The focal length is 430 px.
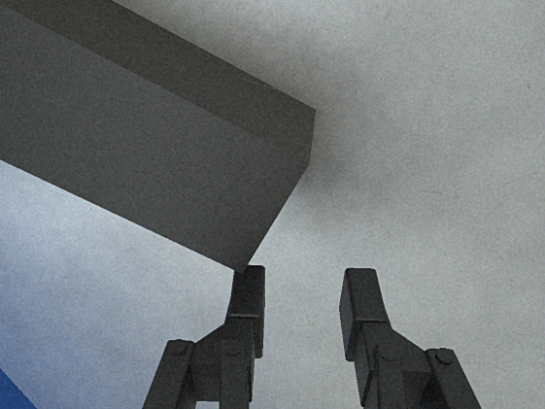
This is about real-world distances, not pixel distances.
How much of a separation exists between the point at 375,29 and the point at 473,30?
1.22 inches

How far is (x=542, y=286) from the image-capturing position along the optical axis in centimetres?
18.5

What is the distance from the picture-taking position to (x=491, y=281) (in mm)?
187

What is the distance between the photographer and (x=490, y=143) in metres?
0.158

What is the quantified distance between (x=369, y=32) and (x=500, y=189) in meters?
0.079

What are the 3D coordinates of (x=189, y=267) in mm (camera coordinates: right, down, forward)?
(-40, 30, 204)

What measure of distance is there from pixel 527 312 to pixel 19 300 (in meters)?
0.255

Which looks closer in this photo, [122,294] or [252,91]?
[252,91]

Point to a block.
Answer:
[125, 114]

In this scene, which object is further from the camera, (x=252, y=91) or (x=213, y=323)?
(x=213, y=323)

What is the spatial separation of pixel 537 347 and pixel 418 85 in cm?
14.1

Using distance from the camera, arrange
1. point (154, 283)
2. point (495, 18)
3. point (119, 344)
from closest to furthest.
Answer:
point (495, 18)
point (154, 283)
point (119, 344)

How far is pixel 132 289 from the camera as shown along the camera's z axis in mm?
216

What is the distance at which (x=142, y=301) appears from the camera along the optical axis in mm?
220

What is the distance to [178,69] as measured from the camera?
127 mm

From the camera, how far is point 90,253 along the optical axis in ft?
0.681

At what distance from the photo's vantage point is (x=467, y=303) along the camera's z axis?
0.638ft

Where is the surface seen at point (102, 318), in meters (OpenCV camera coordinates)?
(-0.092, 0.062, 0.230)
